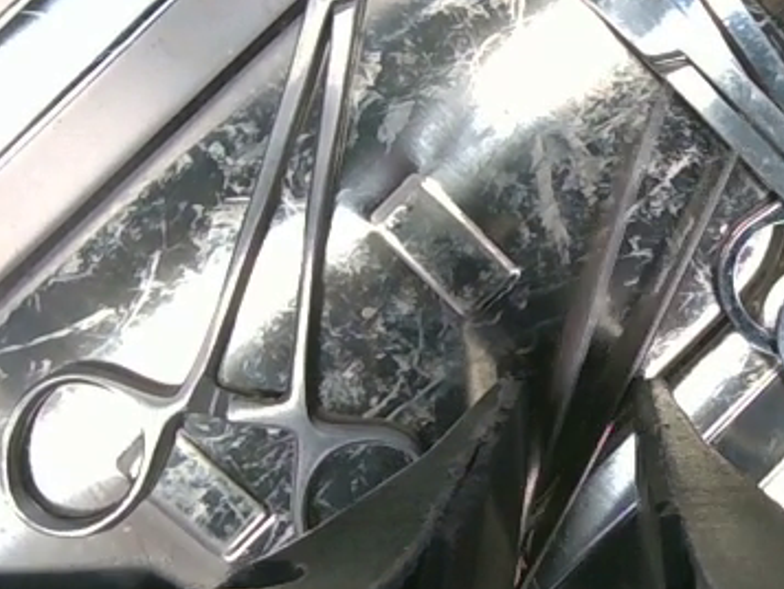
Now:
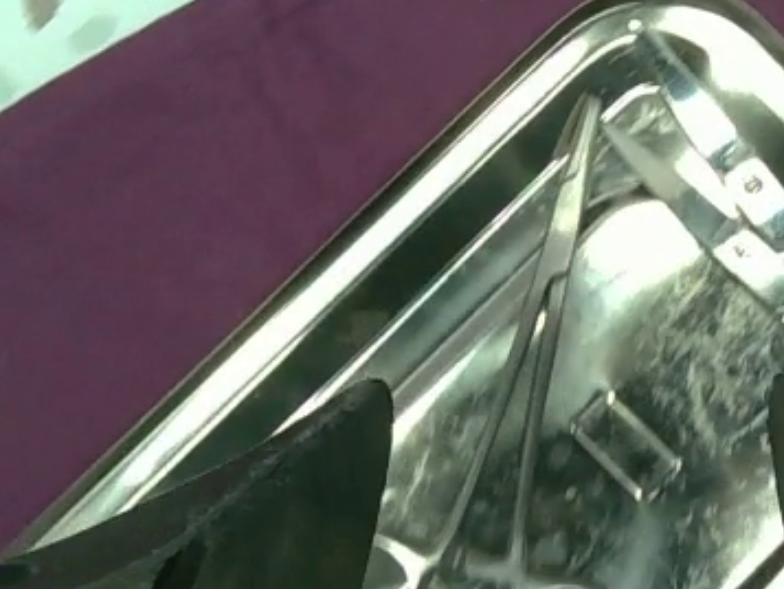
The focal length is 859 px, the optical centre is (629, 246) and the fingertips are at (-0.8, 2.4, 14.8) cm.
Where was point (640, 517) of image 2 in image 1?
[466, 342]
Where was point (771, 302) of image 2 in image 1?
[649, 54]
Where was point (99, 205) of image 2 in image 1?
out of view
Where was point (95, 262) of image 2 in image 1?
out of view
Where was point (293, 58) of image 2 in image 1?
out of view
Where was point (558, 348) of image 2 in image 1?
[348, 110]
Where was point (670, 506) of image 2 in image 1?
[508, 327]
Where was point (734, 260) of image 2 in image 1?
out of view
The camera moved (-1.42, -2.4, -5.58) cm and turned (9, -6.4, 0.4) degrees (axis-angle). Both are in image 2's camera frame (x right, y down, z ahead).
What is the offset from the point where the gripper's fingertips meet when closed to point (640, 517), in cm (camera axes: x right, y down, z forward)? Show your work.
In image 1: (466, 342)
Lens distortion: small
Without the rotation = (466, 342) rotated by (-9, 6.4, -0.4) degrees = (562, 481)
Disparity in x = 562 - 640 = -78 px
Pixels from centre = 562 - 629 = -67 px
Depth = (focal length * move right - pixels from centre * move ahead) / disparity = (859 * (-1.42) - (-67) * (-5.58)) / (-78) = (-1219.78 - 373.86) / (-78) = -1593.64 / (-78) = 20.4 cm
Right of the camera = (x - centre x) * depth / focal length = (640 - 629) * 20.4 / 859 = 0.3 cm
Down from the camera = (y - centre y) * depth / focal length = (517 - 246) * 20.4 / 859 = 6.4 cm
Offset = (right, down, depth) - fingertips = (0.3, 6.4, 20.4) - (-0.8, 2.4, 14.8) = (1.1, 4.0, 5.6) cm
Between the fingers? no
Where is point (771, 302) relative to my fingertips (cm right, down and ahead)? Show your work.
In image 1: (649, 54)
Lens distortion: small
Without the rotation = (649, 54) rotated by (-9, 6.4, -0.4) degrees = (743, 191)
Disparity in y = 191 - 302 = -111 px
Pixels from centre = 191 - 246 = -55 px
Depth = (focal length * move down - pixels from centre * move ahead) / disparity = (859 * (-2.4) - (-55) * (-5.58)) / (-111) = (-2061.6 - 306.9) / (-111) = -2368.5 / (-111) = 21.3 cm
Right of the camera = (x - centre x) * depth / focal length = (771 - 629) * 21.3 / 859 = 3.5 cm
Down from the camera = (y - centre y) * depth / focal length = (302 - 246) * 21.3 / 859 = 1.4 cm
Offset = (right, down, depth) - fingertips = (3.5, 1.4, 21.3) - (-0.8, 2.4, 14.8) = (4.3, -1.0, 6.5) cm
Between the fingers? no
